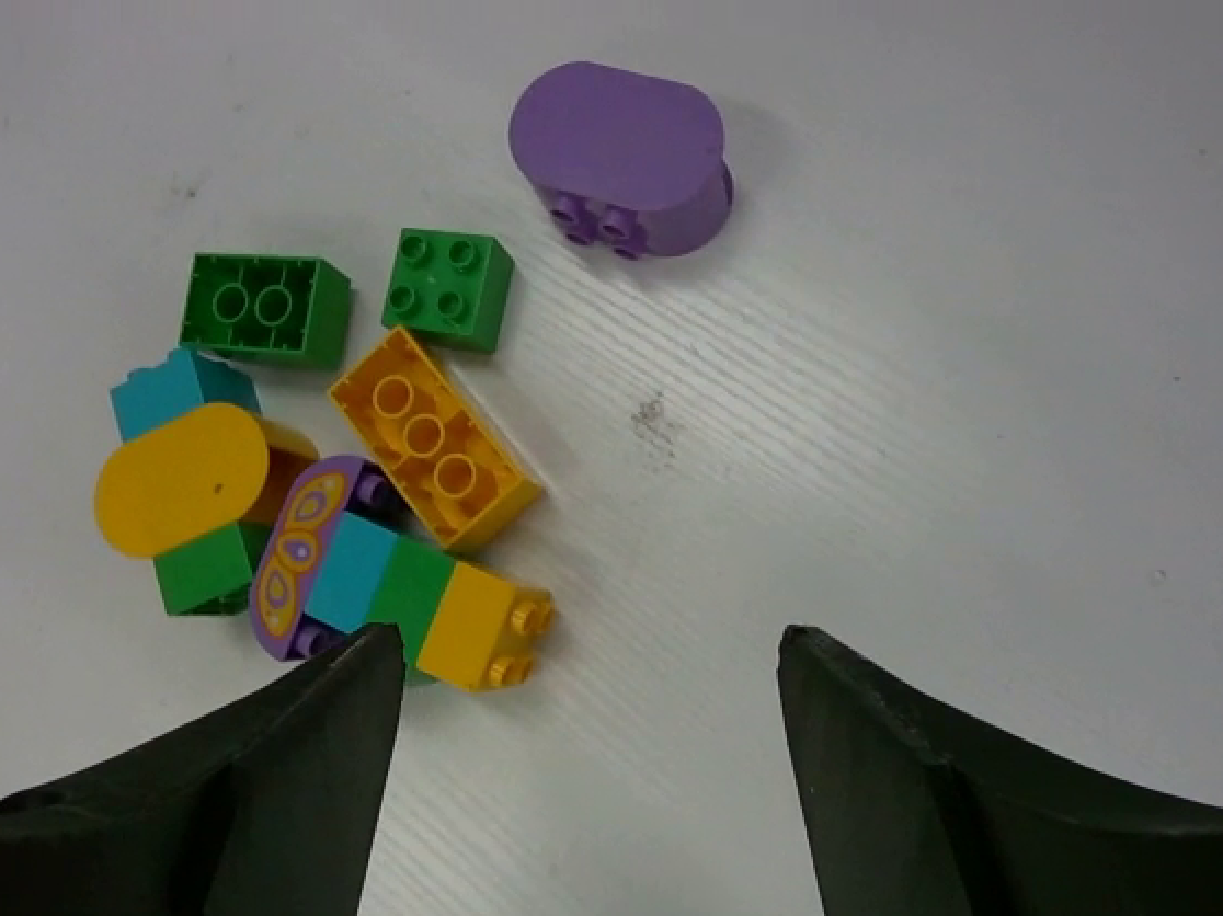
The object referred to as the purple rounded brick at 621,152 is roughly 6.4 cm long.
The yellow brick at 478,647 is roughly 3.0 cm across.
The span of the purple rounded brick at 621,152 from edge to edge is 4.5 cm.
The image puts the yellow brick at 478,647 at a depth of 23.2 cm.
